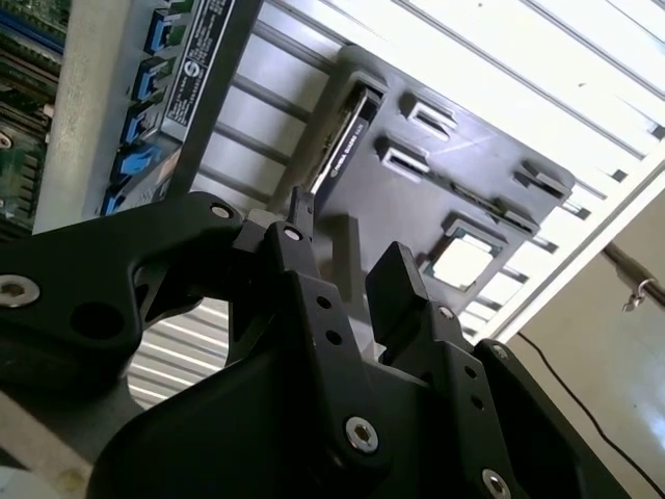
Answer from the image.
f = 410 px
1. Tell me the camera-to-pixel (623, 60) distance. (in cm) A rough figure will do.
About 30 cm.
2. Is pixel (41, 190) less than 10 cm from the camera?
No.
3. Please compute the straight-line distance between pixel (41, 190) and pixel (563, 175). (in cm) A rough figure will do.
About 34 cm.
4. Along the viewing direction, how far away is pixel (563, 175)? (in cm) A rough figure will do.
About 33 cm.
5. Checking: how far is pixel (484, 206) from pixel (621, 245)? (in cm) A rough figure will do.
About 133 cm.
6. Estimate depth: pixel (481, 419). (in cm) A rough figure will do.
About 8 cm.
